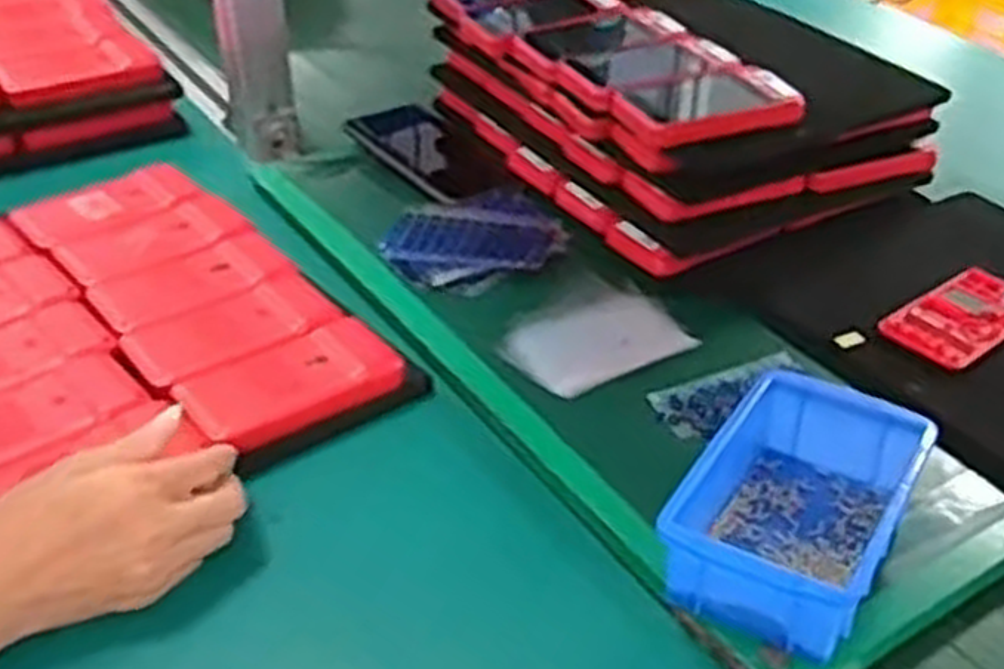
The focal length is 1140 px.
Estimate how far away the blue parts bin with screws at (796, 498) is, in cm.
56.9
